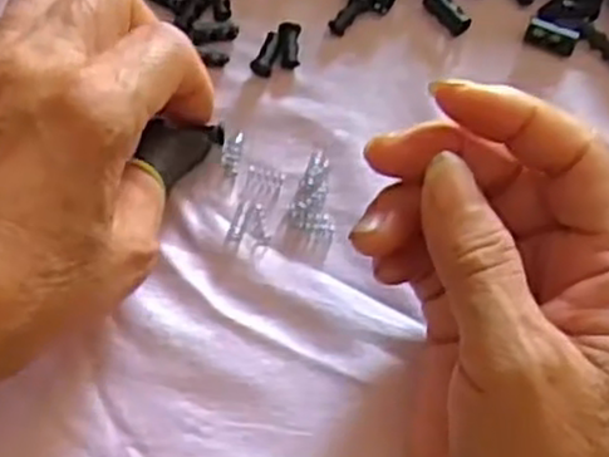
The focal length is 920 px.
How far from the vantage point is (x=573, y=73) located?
1.090 ft

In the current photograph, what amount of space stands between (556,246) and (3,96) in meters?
0.160

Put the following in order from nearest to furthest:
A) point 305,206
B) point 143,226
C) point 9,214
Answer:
point 9,214 → point 143,226 → point 305,206

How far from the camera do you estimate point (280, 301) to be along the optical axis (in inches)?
12.02

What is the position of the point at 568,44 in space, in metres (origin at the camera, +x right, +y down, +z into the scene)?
(0.095, -0.066, 0.332)

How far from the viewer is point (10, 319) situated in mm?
243

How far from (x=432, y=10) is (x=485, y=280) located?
0.139 metres

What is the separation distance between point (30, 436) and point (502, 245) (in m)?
0.162

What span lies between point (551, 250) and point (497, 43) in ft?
0.345

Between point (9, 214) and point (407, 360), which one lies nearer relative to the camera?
point (9, 214)

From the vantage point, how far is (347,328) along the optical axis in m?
0.302

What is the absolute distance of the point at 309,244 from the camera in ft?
1.033

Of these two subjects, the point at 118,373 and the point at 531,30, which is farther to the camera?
the point at 531,30

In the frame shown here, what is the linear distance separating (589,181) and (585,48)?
0.103 meters

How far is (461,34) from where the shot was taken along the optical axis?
0.338m

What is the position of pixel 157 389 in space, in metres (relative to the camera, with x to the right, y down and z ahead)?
(-0.048, 0.052, 0.300)

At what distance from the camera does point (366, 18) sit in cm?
34.1

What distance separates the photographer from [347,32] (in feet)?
1.114

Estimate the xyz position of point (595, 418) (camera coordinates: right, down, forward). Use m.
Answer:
(0.073, 0.048, 0.232)

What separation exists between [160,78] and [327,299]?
90 millimetres

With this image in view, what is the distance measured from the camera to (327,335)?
0.301 m

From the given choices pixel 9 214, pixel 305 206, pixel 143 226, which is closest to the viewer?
pixel 9 214

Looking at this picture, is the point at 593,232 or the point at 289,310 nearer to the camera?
the point at 593,232
